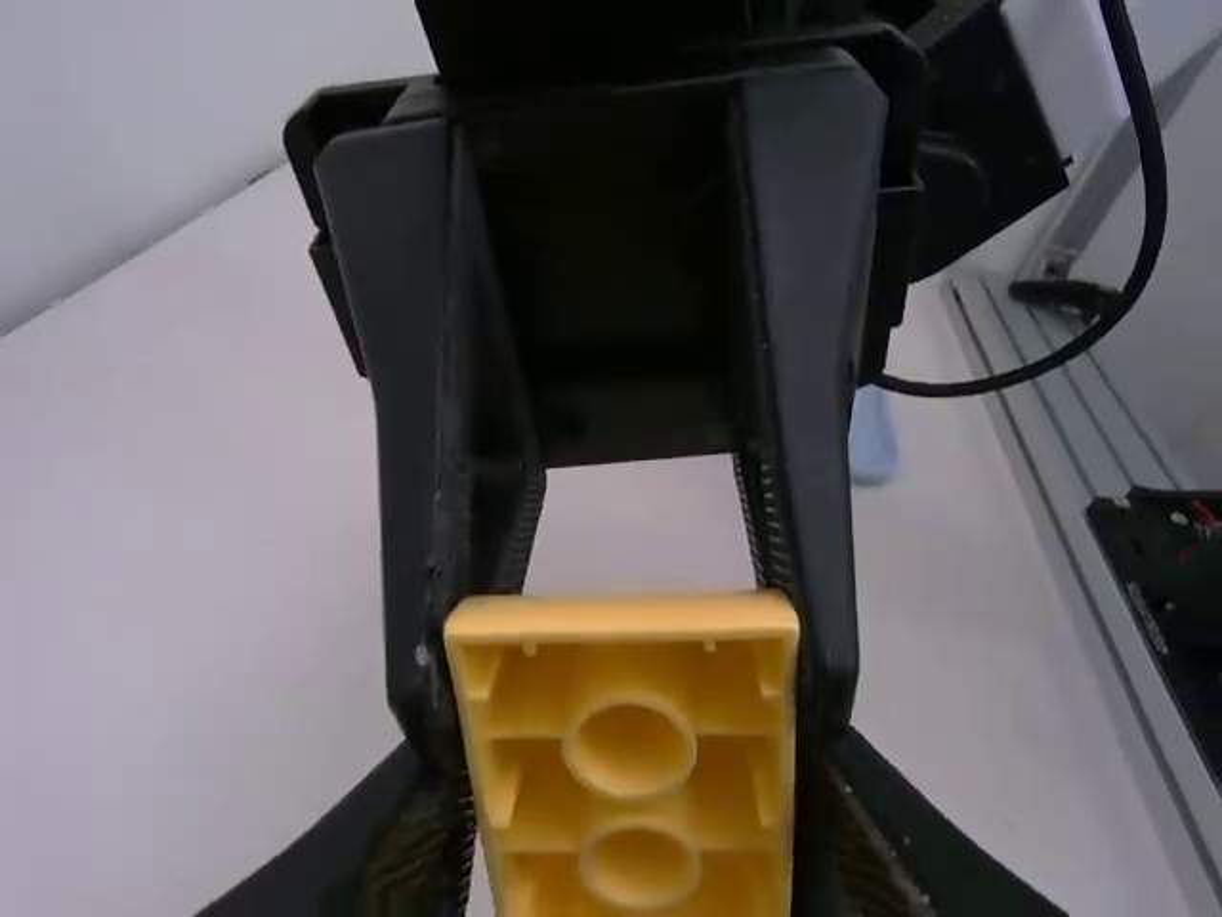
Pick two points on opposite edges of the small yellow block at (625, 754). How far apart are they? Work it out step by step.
Actual size: about 3.1 cm
Edges: (466, 754), (791, 754)
Apparent size = 791 - 466 = 325 px
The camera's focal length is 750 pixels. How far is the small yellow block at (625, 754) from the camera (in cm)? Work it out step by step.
Depth = focal length * actual size / apparent size = 750 * 3.1 / 325 = 7.2 cm
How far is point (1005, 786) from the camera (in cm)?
36.2
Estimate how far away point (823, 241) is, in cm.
8.6
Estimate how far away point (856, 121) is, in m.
0.094
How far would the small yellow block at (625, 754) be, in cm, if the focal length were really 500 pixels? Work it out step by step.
Depth = focal length * actual size / apparent size = 500 * 3.1 / 325 = 4.8 cm
